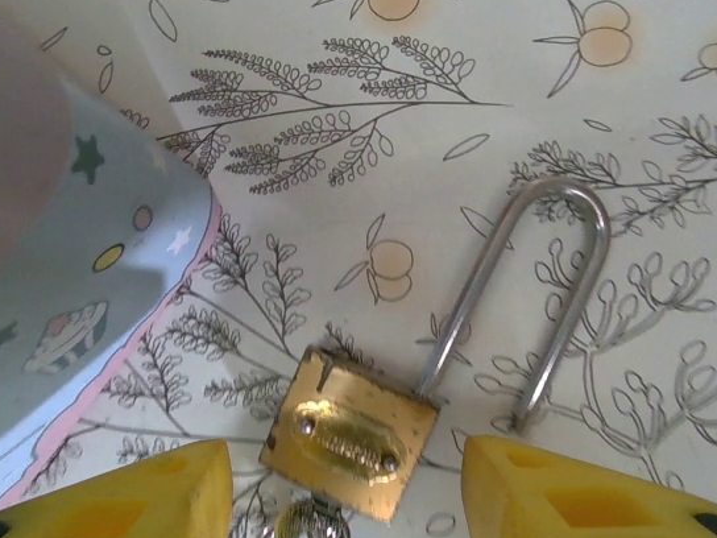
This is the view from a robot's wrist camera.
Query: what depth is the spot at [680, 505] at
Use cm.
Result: About 6.6cm
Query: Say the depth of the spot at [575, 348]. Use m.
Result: About 0.110m
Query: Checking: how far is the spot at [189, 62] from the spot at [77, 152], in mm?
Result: About 68mm
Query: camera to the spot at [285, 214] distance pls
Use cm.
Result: About 11.7cm
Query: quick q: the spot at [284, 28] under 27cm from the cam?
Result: Yes
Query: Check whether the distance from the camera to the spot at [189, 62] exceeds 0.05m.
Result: Yes
